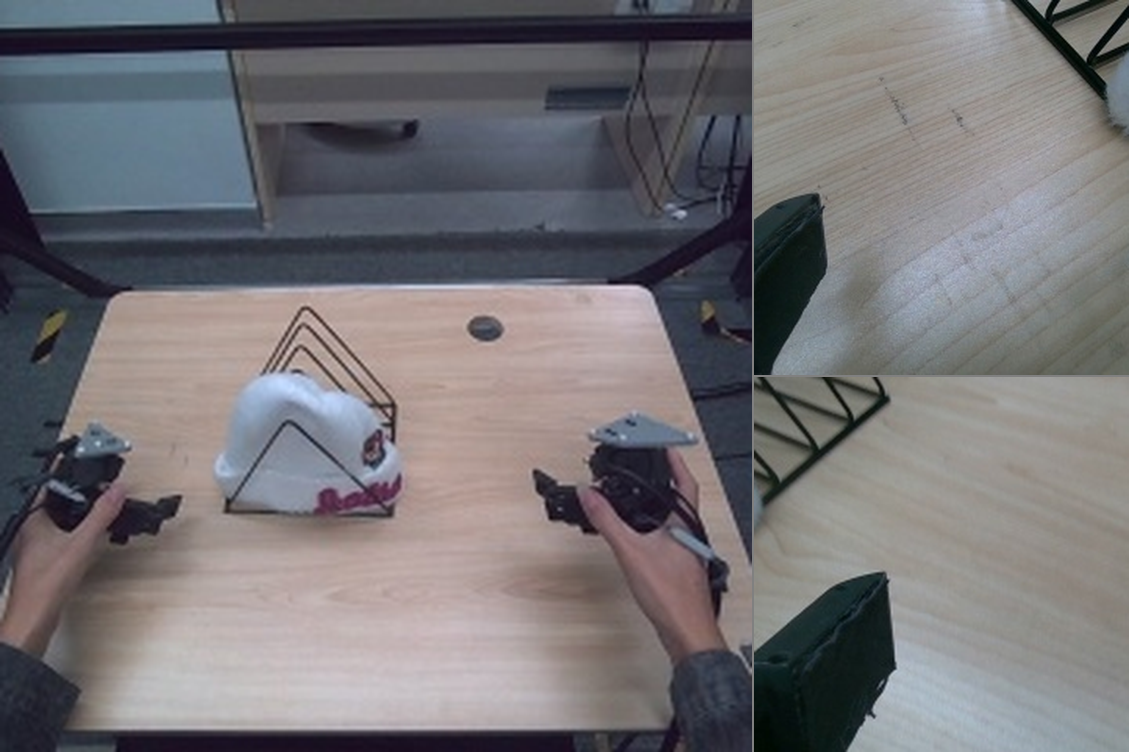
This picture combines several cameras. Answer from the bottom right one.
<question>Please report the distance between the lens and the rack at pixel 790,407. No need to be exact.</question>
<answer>31 cm, roughly.</answer>
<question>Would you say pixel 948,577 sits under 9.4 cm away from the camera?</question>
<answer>no</answer>
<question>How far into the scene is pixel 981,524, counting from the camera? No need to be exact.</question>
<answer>Pixel 981,524 sits about 22 cm away.</answer>
